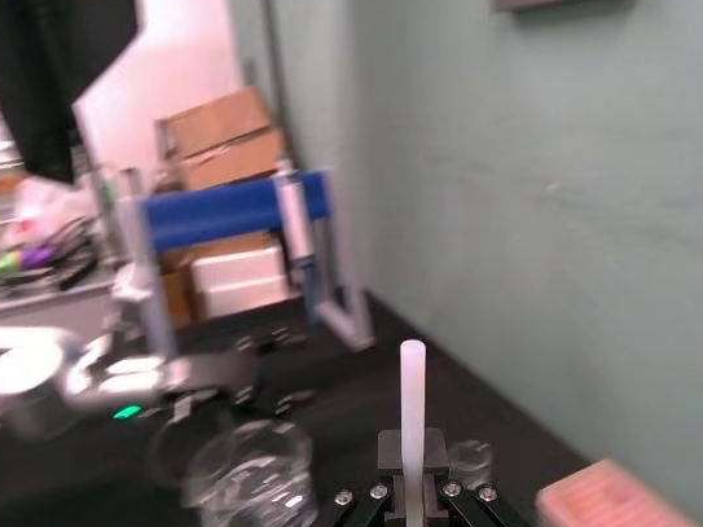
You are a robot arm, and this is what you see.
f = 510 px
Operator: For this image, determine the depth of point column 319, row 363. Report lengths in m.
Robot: Roughly 0.771 m.
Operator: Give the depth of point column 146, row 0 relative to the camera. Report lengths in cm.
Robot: Roughly 243.0 cm from the viewpoint.
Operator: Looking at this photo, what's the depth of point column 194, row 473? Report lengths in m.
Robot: The camera is 0.417 m from point column 194, row 473.
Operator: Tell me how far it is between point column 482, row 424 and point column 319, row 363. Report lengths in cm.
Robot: Best guess: 26.6 cm.
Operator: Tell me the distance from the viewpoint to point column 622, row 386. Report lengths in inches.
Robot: Approximately 32.4 in.
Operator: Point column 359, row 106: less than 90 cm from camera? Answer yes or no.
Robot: No.
